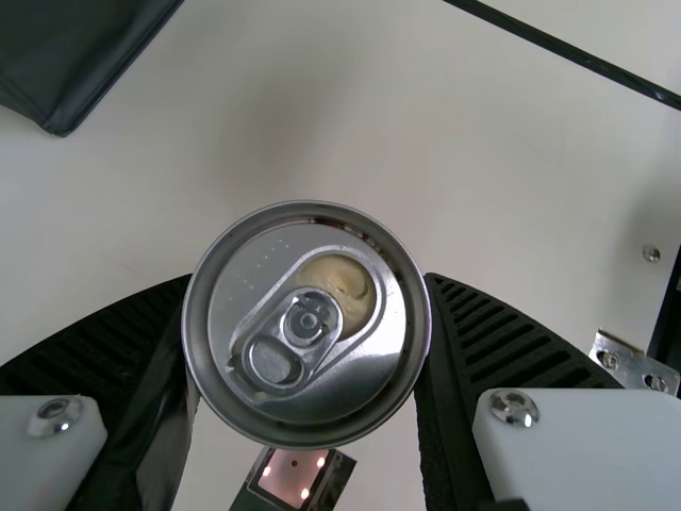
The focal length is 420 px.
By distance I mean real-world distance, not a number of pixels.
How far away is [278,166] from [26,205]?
0.187 metres

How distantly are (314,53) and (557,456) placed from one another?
14.04 inches

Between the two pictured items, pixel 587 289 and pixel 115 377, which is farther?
pixel 587 289

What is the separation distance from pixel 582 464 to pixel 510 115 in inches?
13.58

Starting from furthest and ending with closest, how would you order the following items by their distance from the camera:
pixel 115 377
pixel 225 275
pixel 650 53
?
pixel 650 53 → pixel 225 275 → pixel 115 377

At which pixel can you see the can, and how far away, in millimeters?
(305,326), 97 millimeters

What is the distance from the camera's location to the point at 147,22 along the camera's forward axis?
13.21 inches

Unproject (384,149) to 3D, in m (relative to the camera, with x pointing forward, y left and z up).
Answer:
(0.336, -0.036, 0.080)

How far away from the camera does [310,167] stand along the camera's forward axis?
328 mm

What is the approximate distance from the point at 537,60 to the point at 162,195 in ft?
1.122

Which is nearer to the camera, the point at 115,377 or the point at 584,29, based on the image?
the point at 115,377

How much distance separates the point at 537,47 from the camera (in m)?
0.372

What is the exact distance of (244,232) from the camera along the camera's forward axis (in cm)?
10.4

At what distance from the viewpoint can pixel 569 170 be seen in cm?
34.5

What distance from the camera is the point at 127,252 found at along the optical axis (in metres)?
0.300

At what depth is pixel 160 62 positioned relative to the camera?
13.40 inches

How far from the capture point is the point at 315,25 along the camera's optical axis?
360mm

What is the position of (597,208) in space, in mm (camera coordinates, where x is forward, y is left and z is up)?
(338, -211, 34)
